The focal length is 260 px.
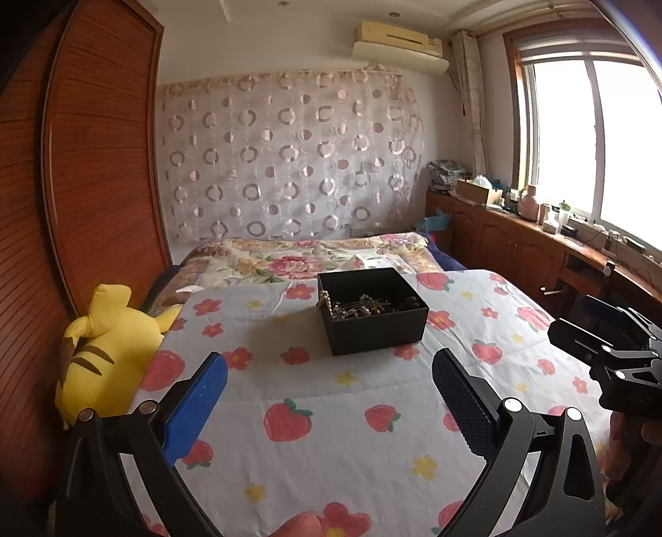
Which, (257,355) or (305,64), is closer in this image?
(257,355)

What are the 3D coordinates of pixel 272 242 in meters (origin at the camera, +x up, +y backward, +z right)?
(0.232, -1.484, -0.344)

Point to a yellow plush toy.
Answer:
(103, 351)

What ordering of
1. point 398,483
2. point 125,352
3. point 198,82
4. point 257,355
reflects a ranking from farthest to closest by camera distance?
point 198,82 → point 125,352 → point 257,355 → point 398,483

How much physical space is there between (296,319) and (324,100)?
2045 millimetres

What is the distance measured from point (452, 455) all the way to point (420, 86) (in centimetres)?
261.9

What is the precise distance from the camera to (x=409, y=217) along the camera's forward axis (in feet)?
7.536

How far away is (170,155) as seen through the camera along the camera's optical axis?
165.7cm

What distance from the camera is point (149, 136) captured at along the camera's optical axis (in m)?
0.848

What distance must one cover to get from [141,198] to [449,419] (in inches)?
51.29

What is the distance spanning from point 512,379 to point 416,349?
145 mm

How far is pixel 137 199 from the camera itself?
0.854 meters

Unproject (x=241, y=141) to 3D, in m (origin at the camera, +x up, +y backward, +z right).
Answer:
(1.139, -1.761, -0.726)

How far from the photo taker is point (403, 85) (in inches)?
67.77

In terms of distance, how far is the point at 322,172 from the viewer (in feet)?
6.584

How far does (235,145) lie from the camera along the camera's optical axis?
1761 mm

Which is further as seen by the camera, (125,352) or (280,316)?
(125,352)

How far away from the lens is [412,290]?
0.350 m
